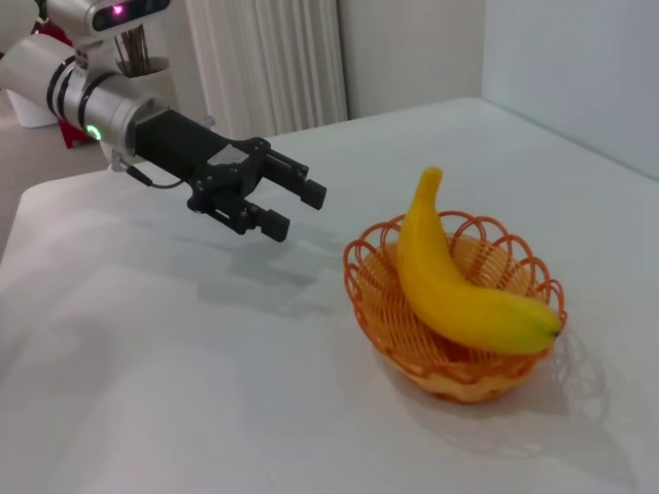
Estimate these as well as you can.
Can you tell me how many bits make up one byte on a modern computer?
Eight bits
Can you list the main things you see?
I see a robot arm with a gripper, a woven basket, a banana, a table and a curtain.
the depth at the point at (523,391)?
0.37 metres
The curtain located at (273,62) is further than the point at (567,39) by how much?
1.25 metres
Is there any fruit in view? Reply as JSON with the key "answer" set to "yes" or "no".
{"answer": "yes"}
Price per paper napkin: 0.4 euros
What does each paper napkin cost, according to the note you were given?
Each paper napkin costs 0.4 euros.
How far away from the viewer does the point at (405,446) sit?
0.34 metres
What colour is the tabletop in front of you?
White
